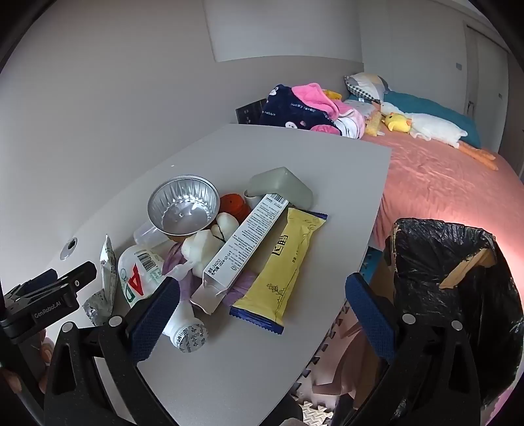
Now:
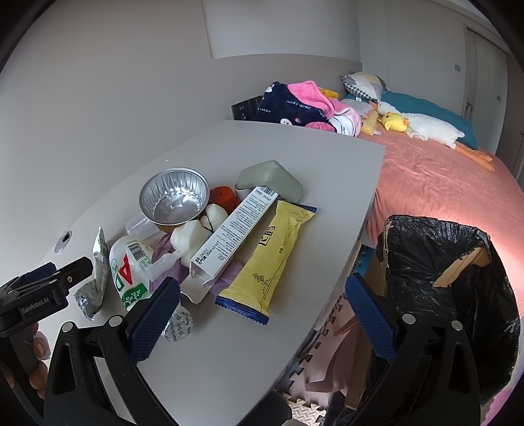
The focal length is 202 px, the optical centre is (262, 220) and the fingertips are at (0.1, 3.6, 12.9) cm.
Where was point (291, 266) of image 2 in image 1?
[303, 275]
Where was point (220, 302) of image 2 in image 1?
[234, 313]
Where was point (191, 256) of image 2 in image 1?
[203, 267]
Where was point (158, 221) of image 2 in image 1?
[168, 231]
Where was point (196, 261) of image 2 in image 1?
[208, 272]
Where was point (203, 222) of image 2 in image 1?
[214, 231]
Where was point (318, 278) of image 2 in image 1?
[330, 286]
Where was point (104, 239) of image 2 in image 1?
[111, 247]
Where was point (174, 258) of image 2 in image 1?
[186, 268]
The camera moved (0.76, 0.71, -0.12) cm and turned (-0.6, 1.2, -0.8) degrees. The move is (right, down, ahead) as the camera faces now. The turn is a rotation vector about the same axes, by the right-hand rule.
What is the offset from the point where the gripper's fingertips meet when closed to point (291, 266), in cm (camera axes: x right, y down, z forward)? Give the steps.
Match in image 1: (303, 275)
Lens distortion: small
Without the rotation = (303, 275) rotated by (0.6, -1.2, 0.8) degrees = (298, 273)
Shift in x = 298 - 291 = 7 px, too small to triangulate
Estimated depth ~ 20.1 cm
Right of the camera ~ 3.0 cm
Down from the camera ~ 4.7 cm
From the fingertips = (right, down, depth) - fingertips = (3.0, 4.7, 20.1) - (0.1, 3.6, 12.9) = (2.9, 1.1, 7.2) cm
Between the fingers? no
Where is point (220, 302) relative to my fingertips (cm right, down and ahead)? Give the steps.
Match in image 1: (234, 313)
Lens distortion: small
Without the rotation = (234, 313) rotated by (0.6, -1.2, 0.8) degrees = (229, 310)
Shift in x = 229 - 220 = 9 px, too small to triangulate
Estimated depth ~ 16.0 cm
Right of the camera ~ -3.6 cm
Down from the camera ~ 7.0 cm
From the fingertips = (right, down, depth) - fingertips = (-3.6, 7.0, 16.0) - (0.1, 3.6, 12.9) = (-3.7, 3.4, 3.1) cm
Between the fingers? no
